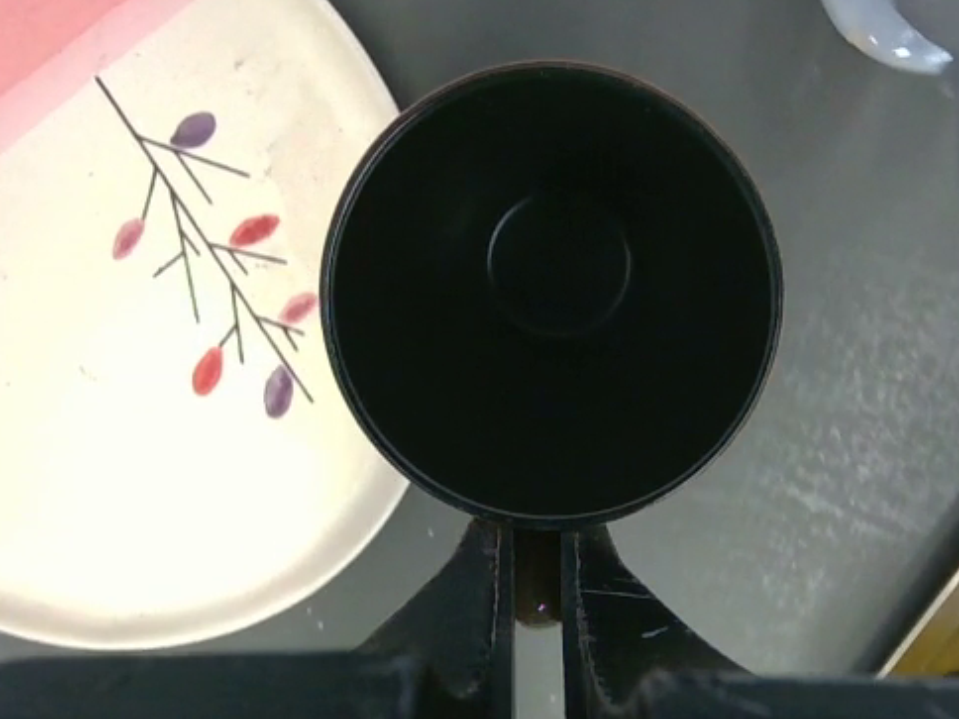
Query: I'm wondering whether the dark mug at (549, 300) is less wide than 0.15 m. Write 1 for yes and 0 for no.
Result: 1
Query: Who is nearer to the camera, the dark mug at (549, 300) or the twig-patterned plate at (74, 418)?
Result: the dark mug
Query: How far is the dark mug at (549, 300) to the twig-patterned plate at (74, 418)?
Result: 14.4 cm
